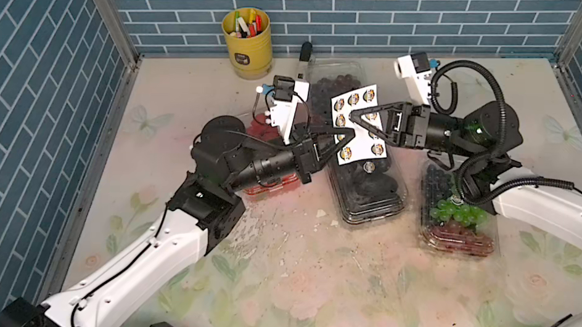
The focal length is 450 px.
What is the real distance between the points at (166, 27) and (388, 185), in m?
0.709
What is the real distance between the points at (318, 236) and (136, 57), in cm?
73.4
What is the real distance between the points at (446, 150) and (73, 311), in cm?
50.2
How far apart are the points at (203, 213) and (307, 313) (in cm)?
36.7
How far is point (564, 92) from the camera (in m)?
1.182
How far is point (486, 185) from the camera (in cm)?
63.4
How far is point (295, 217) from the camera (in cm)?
94.2
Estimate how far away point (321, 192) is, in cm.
97.2
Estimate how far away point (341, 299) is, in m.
0.838
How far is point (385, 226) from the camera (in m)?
0.930
